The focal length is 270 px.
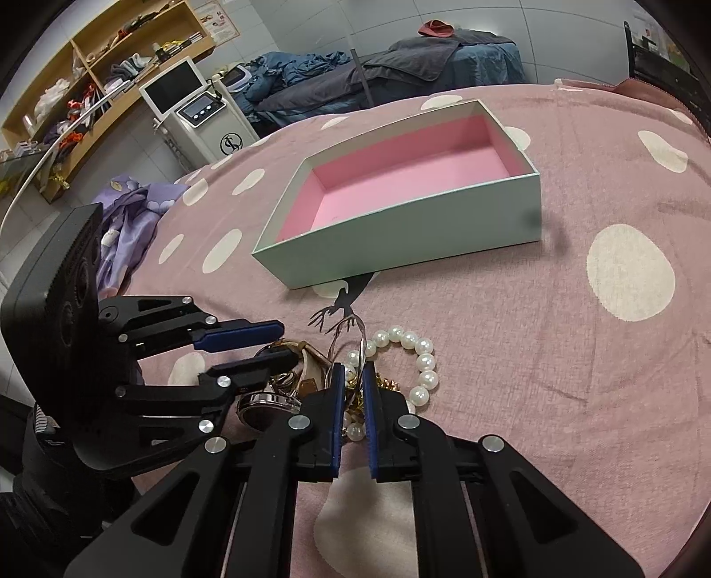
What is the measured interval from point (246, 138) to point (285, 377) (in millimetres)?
1569

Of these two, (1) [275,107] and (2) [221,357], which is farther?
(1) [275,107]

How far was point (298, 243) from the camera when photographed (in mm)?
178

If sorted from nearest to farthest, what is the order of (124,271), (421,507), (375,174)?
(421,507) → (375,174) → (124,271)

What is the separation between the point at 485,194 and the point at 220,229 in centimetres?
35.8

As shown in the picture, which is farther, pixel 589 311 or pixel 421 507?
pixel 589 311

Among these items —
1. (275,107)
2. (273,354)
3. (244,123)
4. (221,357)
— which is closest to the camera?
(273,354)

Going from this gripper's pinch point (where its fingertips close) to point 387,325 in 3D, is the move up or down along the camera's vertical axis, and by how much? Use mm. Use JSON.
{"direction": "up", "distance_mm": 21}

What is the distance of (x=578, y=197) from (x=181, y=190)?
0.768 m

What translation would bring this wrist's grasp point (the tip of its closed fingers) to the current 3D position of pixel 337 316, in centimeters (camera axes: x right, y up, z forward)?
(-1.3, 2.5, 5.4)

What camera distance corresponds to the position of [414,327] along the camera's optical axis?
0.151 meters

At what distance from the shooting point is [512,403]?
0.100 meters

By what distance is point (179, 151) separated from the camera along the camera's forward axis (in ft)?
3.833

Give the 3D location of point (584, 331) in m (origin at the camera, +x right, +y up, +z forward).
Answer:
(0.113, -0.016, 0.098)

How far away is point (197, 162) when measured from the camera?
120.9cm

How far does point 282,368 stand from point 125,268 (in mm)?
542

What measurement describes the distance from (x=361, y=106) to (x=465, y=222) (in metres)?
0.991

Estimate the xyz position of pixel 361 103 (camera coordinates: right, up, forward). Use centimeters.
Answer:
(2.5, 73.4, 83.2)

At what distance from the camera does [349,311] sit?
0.595ft

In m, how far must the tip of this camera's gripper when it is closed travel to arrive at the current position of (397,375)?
0.023

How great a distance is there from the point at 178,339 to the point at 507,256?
0.208 meters

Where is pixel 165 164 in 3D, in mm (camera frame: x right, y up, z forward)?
(-1311, 932, 1368)

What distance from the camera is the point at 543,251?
0.134 metres

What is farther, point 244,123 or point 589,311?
point 244,123

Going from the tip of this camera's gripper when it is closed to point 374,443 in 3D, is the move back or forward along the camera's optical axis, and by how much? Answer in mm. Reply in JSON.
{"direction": "back", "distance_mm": 57}

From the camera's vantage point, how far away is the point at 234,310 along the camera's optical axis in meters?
0.233

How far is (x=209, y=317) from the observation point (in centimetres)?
15.6
